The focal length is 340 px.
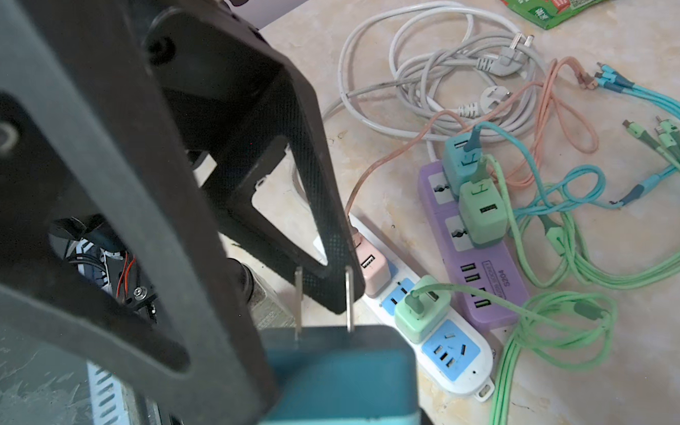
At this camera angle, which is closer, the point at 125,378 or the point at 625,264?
the point at 125,378

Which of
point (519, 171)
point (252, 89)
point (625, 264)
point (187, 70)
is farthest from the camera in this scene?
point (519, 171)

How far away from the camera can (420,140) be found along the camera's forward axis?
422mm

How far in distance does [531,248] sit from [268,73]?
12.12 inches

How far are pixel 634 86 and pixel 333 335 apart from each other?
1.527ft

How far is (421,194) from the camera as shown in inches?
14.52

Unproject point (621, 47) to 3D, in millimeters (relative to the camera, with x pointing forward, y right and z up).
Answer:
(425, 328, 178)

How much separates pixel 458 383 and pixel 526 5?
1.537ft

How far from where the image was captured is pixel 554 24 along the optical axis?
460 mm

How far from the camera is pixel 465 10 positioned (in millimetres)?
484

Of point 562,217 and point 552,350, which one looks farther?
point 562,217

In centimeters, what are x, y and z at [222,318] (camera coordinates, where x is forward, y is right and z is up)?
(5.7, -2.0, -1.7)

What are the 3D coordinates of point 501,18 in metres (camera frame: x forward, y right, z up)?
(0.451, 0.200, 0.225)

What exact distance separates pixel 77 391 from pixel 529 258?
0.48 meters

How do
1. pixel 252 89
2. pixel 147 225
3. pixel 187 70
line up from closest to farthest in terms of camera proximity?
1. pixel 147 225
2. pixel 187 70
3. pixel 252 89

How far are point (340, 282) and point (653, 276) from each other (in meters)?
0.32

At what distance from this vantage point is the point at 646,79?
0.40 metres

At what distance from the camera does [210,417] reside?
62 mm

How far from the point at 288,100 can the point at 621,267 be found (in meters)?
0.34

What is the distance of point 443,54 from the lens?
0.44 meters

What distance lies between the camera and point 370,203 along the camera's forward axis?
1.293 feet

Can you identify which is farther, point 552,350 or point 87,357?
point 552,350

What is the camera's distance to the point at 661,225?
322 mm
